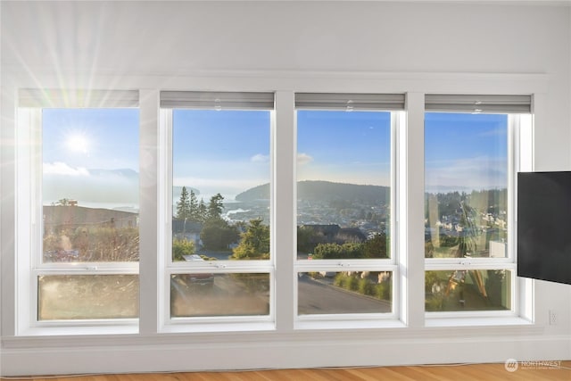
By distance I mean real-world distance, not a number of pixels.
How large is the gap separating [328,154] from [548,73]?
6.01ft

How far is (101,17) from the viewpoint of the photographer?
9.76 ft

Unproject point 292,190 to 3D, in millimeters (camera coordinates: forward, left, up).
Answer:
(3049, -51, 0)

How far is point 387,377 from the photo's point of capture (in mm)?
2877

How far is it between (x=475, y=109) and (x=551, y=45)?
80 centimetres

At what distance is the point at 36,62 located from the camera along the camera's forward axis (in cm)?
295

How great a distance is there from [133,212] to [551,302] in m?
3.41

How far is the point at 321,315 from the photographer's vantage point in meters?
3.22

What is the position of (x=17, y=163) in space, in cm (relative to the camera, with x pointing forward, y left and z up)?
(298, 200, 20)

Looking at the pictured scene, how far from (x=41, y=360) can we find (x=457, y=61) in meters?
3.86

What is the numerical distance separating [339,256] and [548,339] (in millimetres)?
1761

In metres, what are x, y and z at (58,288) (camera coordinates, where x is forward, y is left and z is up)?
(3.14, 1.79, -0.77)

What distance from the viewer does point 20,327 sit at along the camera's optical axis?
3.00 metres

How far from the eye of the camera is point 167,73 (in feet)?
9.80

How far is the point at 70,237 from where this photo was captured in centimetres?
317

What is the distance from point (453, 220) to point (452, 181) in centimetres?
32

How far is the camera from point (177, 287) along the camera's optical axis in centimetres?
318

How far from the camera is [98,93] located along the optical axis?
2994 mm
